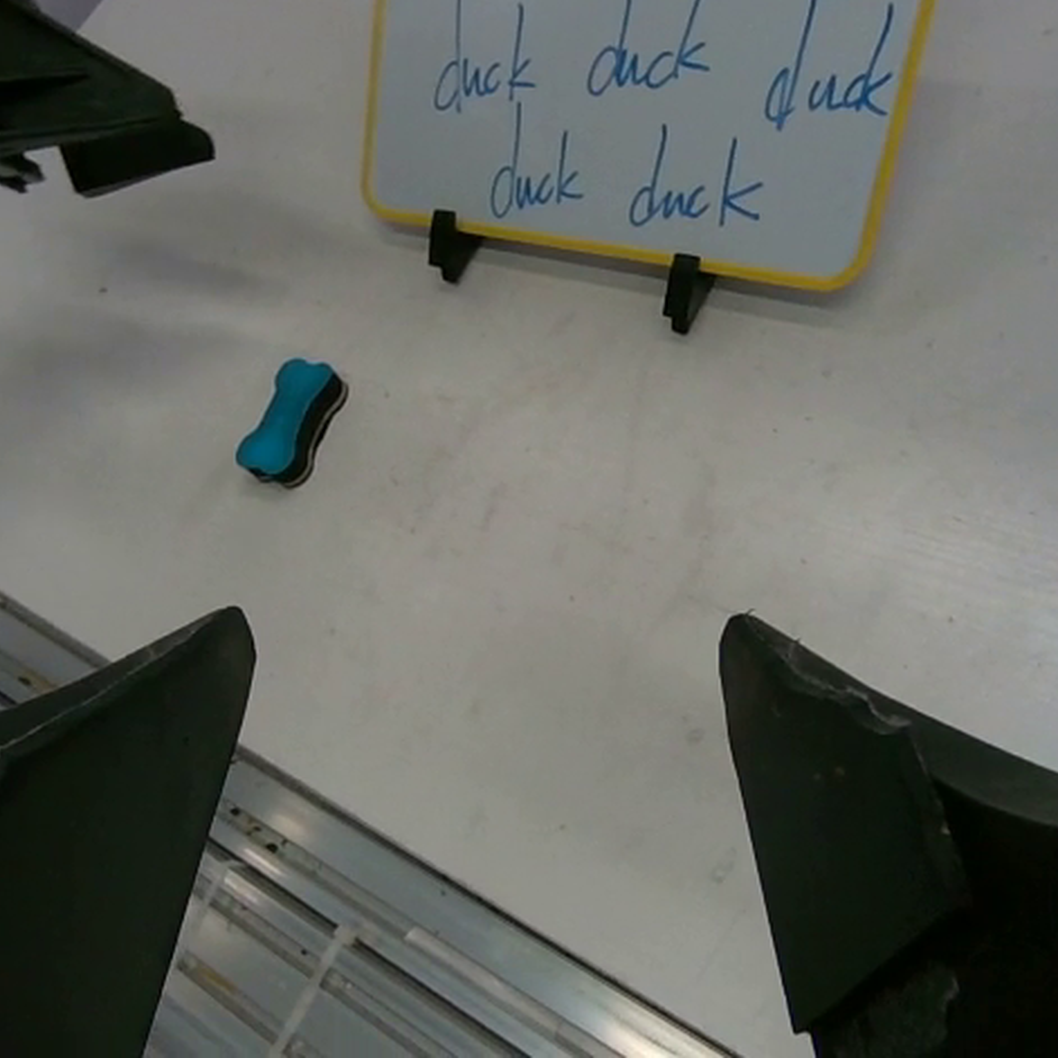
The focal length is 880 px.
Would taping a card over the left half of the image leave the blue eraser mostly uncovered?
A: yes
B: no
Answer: B
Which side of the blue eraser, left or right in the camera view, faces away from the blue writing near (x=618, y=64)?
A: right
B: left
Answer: B
